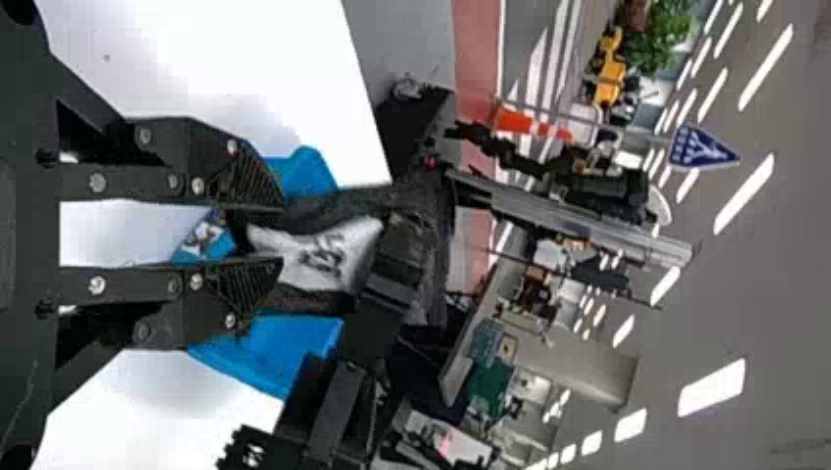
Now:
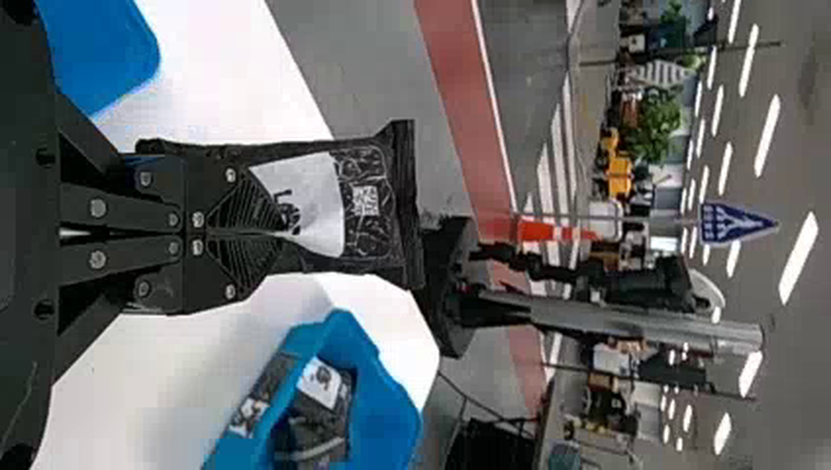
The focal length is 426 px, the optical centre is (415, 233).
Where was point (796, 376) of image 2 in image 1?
[700, 295]
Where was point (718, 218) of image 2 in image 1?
[690, 142]
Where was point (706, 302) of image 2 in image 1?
[654, 218]
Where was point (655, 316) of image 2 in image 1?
[605, 222]
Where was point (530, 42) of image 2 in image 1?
out of view
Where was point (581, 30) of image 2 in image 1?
out of view
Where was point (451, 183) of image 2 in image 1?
[441, 52]
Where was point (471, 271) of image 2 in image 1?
[443, 148]
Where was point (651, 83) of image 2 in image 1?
out of view
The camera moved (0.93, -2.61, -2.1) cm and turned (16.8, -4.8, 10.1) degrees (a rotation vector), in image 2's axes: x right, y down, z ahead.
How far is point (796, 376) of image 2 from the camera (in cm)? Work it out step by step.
In image 1: (700, 295)
Lens distortion: small
With the camera's turn undone = (700, 295) rotated by (-16.8, 4.8, -10.1) degrees = (799, 376)
Disparity in x = 799 - 796 = 3 px, too small to triangulate
Depth: about 443.2 cm
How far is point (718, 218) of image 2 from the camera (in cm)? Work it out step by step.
In image 1: (690, 142)
Lens distortion: small
With the camera's turn undone = (690, 142) rotated by (-16.8, 4.8, -10.1) degrees = (722, 215)
Disparity in x = 722 - 718 = 4 px, too small to triangulate
Depth: about 331.8 cm
